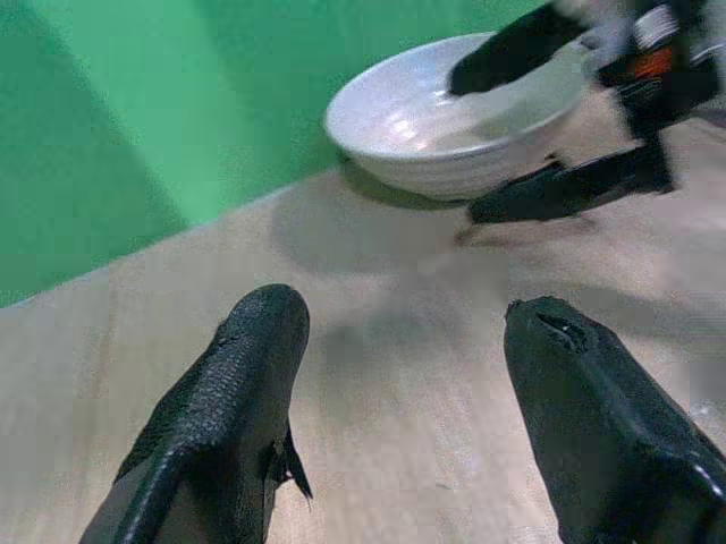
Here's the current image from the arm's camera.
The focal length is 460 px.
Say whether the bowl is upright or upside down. The bowl is upright.
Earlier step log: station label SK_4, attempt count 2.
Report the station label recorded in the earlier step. The station label was SK_4.
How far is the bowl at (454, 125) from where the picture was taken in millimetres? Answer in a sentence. The depth is 350 mm.
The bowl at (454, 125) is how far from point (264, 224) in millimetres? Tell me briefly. roughly 164 mm
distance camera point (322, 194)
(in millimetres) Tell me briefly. Roughly 363 mm.
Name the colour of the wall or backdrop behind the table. It is green.
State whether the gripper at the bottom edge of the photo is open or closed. The gripper is open.
